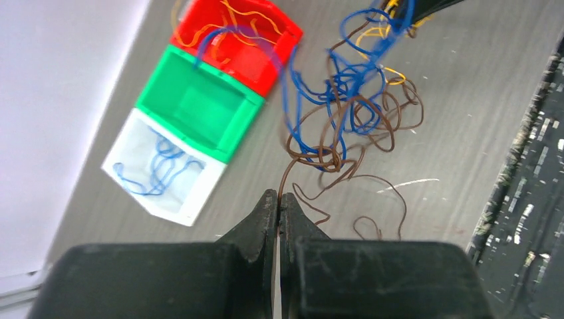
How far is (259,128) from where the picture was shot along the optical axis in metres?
0.482

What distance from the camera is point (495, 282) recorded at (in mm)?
344

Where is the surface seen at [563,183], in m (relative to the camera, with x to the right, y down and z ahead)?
(0.330, 0.026, 0.334)

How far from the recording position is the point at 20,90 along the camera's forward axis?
1.625 feet

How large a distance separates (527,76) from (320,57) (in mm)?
277

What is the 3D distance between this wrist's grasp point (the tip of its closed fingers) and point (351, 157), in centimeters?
29.5

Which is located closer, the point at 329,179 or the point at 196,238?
the point at 329,179

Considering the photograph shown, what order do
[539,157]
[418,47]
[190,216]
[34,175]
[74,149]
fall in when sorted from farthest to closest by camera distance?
[74,149], [34,175], [190,216], [418,47], [539,157]

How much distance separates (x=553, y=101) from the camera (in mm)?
349

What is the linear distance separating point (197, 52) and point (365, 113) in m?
0.274

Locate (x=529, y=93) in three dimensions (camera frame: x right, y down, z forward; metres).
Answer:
(0.312, -0.086, 0.358)

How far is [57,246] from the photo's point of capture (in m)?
0.616

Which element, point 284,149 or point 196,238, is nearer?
point 284,149

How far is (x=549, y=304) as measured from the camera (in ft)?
1.059

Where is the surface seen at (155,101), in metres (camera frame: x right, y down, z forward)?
(-0.219, -0.104, 0.496)

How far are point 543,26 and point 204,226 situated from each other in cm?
56.1

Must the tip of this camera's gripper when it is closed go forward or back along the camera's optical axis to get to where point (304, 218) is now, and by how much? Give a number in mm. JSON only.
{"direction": "back", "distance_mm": 45}

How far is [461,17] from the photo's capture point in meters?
0.396

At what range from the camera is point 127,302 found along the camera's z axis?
0.030 meters

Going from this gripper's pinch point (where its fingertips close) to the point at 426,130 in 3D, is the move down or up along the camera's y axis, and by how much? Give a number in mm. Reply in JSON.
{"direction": "up", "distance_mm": 60}

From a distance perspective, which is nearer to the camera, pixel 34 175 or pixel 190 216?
pixel 190 216

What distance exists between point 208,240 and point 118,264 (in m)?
0.484

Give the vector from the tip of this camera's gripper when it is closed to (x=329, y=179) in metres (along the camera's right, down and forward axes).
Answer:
(0.074, 0.009, 0.282)

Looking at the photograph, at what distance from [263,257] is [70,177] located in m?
0.717

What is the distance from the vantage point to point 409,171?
0.395 meters

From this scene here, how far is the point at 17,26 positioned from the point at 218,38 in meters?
0.320

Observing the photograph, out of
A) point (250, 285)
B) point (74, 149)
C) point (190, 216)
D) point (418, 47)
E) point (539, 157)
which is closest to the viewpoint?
point (250, 285)
